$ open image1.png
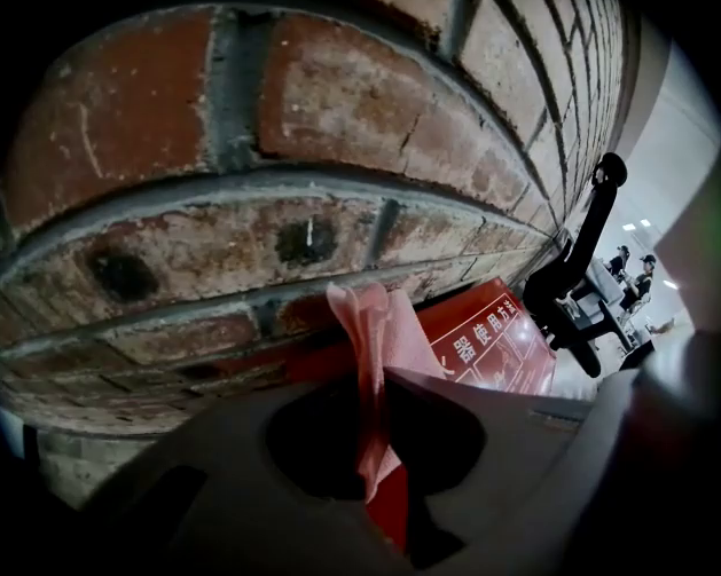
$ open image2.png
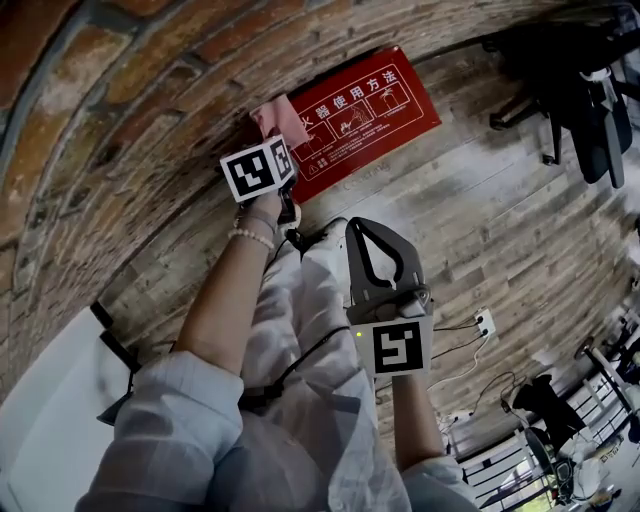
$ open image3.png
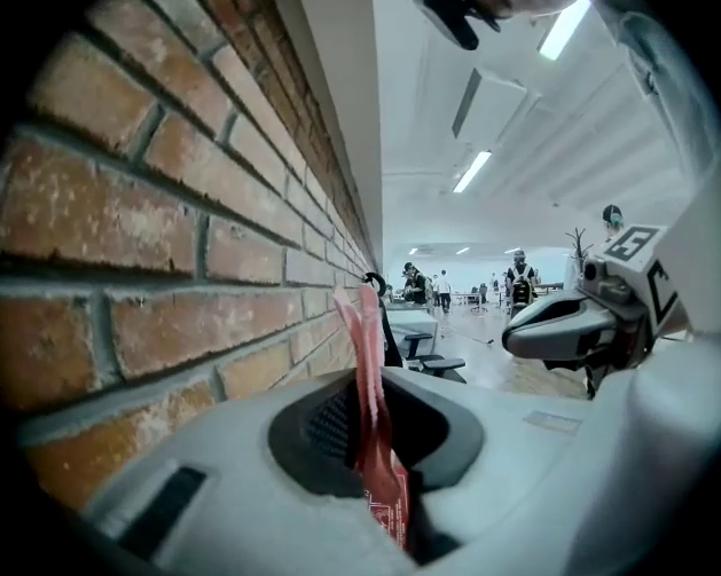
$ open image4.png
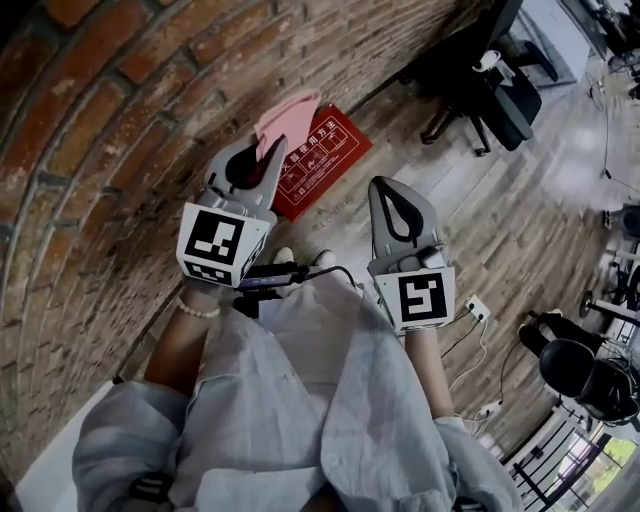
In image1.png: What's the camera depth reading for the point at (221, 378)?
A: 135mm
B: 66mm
A

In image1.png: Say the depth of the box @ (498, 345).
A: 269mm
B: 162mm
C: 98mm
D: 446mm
B

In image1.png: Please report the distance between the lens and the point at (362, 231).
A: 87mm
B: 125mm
A

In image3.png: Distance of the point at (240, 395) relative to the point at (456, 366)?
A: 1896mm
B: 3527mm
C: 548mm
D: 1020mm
D

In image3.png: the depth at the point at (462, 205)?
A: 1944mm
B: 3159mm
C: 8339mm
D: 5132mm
B

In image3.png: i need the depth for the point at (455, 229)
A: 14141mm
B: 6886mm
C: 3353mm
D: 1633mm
C

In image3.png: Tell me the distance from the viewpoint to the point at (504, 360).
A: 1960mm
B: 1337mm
A

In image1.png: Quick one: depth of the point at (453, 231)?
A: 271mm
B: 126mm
B

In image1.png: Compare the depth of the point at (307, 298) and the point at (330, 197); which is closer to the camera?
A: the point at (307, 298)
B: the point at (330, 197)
B

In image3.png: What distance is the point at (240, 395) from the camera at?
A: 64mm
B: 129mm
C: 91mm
B

